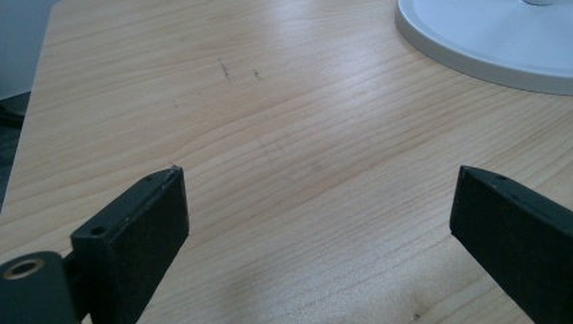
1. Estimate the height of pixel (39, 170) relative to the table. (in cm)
It's 0.0 centimeters up.
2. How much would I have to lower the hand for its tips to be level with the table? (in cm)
The drop is 3.4 centimeters.
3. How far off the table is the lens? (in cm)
It's 12.7 centimeters up.
